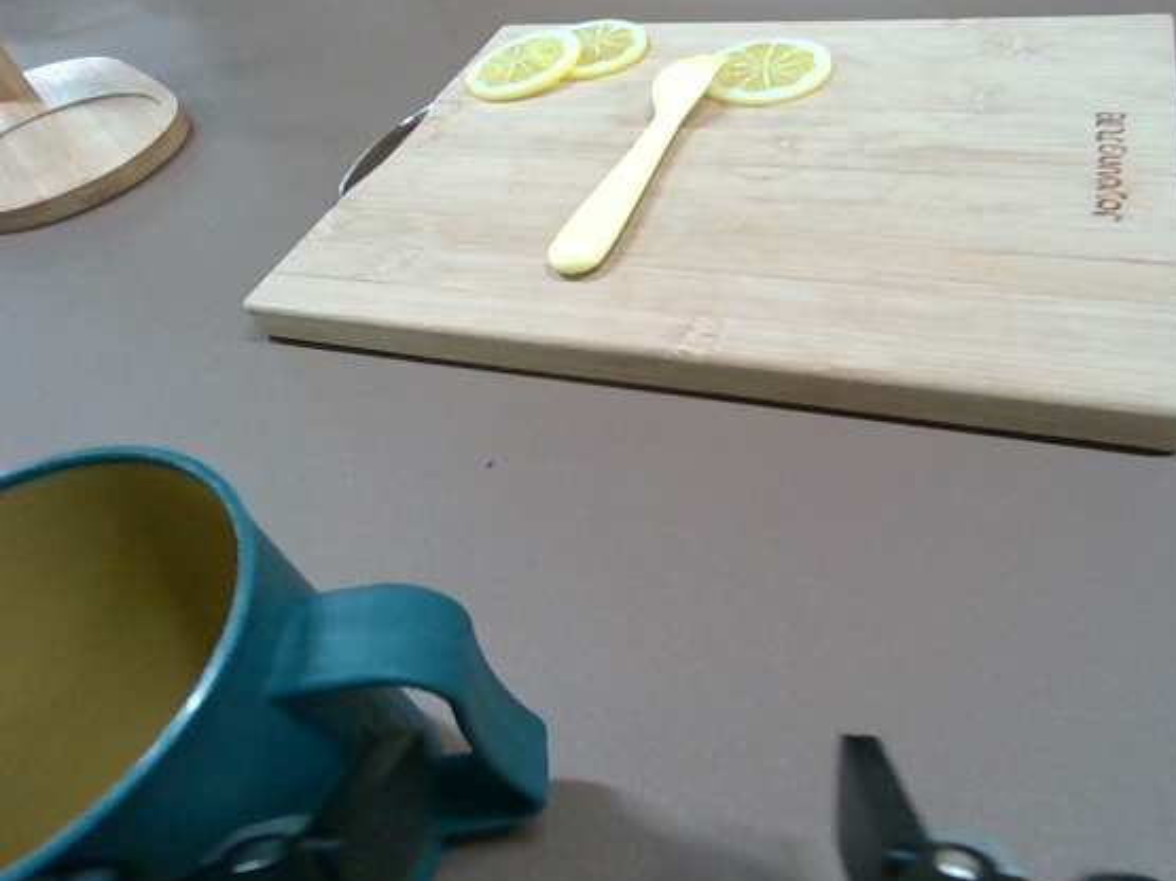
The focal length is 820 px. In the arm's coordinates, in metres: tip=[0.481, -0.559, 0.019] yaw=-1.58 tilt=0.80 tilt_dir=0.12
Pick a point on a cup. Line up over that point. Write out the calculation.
Cup: at (196, 702)
Spot straight below the gripper: (656, 830)
Error right in the picture ≈ -0.049 m
Error up in the picture ≈ -0.007 m (measured in the arm's xy plane; from this camera angle, the point appears above the landing spot)
Picture right, in the arm's axes = (cos(yaw), sin(yaw)) = (cos(-1.58), sin(-1.58)) = (-0.009, -1.000)
Picture up, in the arm's axes = (-sin(yaw), cos(yaw)) = (1.000, -0.009)
Move = error right × picture right + error up × picture up = -0.049 × (-0.009, -1.000) + (-0.007) × (1.000, -0.009) = (-0.007, 0.049) m
Goal = tip + move = (0.481, -0.559) + (-0.007, 0.049) = (0.474, -0.510) m
Length of the move = √((-0.007)² + 0.049²) = 0.049 m
Lined up before moving (within 0.02 m)? 0.049 ≥ 0.02, so no
